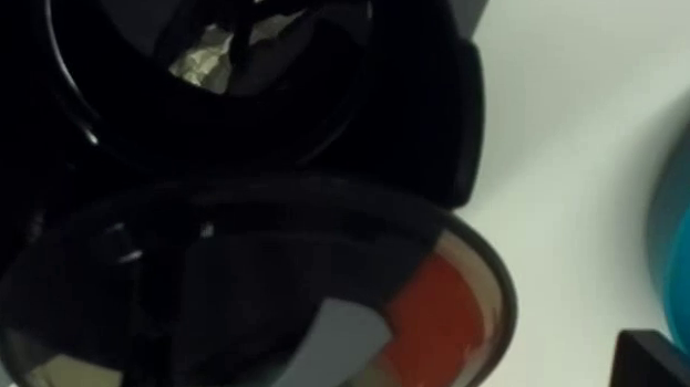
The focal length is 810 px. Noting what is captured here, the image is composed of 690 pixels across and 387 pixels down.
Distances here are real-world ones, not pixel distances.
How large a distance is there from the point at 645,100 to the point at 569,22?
0.031m

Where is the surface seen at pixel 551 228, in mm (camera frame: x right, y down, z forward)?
(60, 11, 251)

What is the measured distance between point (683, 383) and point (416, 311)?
0.048 meters

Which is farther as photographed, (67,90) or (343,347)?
(67,90)

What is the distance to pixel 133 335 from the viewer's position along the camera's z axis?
14.6 centimetres

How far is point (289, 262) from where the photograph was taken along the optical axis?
15.2 centimetres

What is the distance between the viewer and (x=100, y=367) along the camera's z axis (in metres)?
0.168

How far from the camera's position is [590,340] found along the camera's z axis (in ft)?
0.888

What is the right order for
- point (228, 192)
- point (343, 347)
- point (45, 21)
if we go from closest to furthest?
point (228, 192), point (343, 347), point (45, 21)

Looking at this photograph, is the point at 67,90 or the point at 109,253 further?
the point at 67,90

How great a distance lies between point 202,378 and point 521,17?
12.5 centimetres

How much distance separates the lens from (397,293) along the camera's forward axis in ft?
0.527

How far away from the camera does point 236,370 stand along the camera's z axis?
0.167m

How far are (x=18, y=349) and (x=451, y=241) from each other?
93mm

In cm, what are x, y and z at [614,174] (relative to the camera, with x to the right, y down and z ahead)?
(7.4, -0.5, 24.4)

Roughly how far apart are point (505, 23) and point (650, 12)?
3.5 cm

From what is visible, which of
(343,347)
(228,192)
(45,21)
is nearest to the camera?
(228,192)

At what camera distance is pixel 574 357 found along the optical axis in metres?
0.274

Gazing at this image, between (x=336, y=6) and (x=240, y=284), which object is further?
(x=336, y=6)

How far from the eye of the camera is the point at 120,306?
6.22 inches

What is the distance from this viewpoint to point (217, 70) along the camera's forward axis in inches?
8.77

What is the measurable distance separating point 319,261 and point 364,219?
0.041ft

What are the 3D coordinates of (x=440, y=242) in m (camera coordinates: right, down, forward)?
(0.017, 0.009, 0.154)
